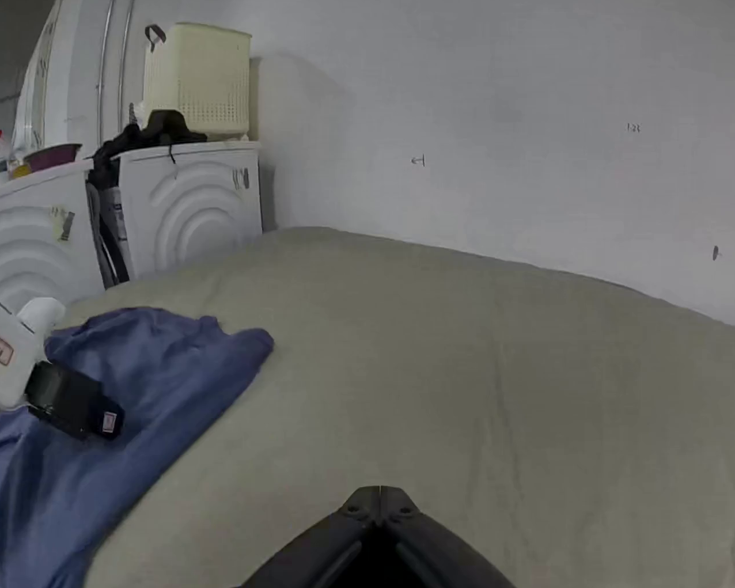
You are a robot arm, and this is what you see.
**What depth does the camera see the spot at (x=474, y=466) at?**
about 8.7 in

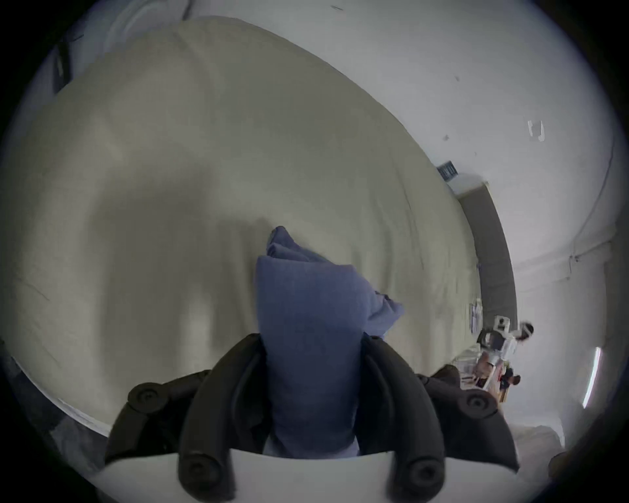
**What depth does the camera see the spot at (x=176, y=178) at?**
about 5.8 in

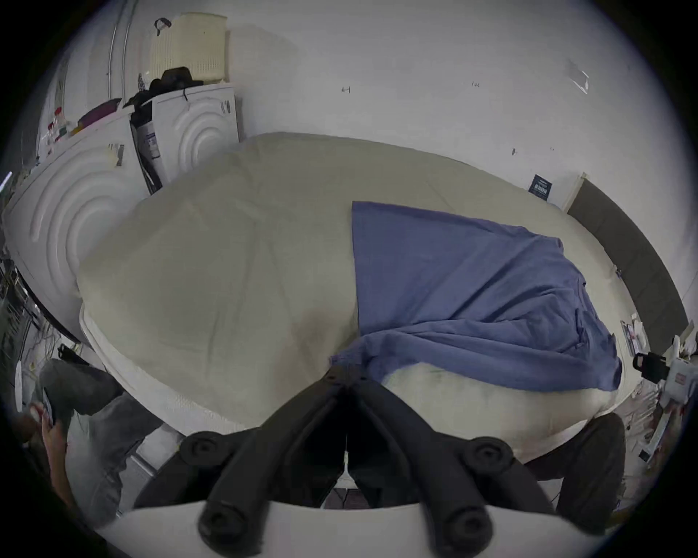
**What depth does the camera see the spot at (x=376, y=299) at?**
about 9.7 in

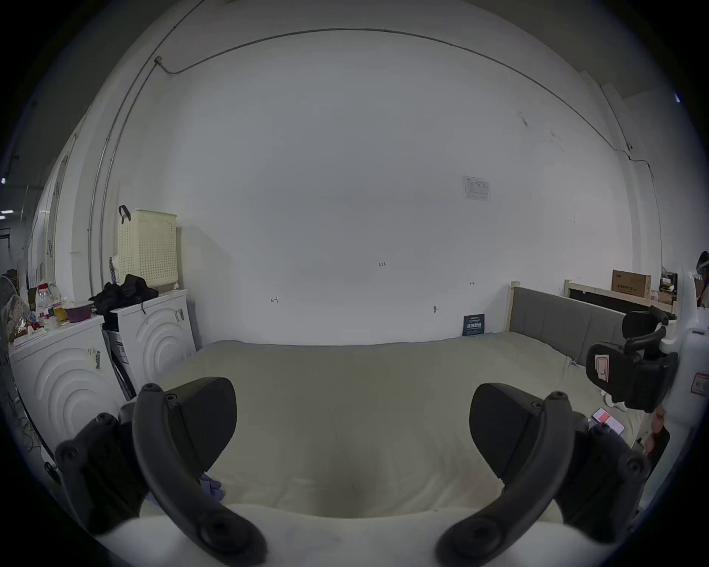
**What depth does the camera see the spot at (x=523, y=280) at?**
about 49.6 in

